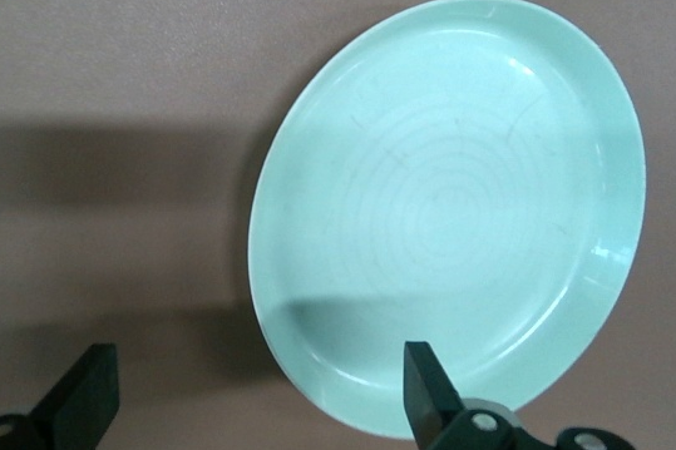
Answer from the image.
- how should the end effector move to reach the green plate at (450, 198), relative to itself
[a] 79 millimetres to the right, 46 millimetres down and 50 millimetres forward
[b] 79 millimetres to the right, 46 millimetres up and 50 millimetres forward
[c] 79 millimetres to the left, 46 millimetres up and 50 millimetres forward
[d] 79 millimetres to the left, 46 millimetres down and 50 millimetres forward
- [b]
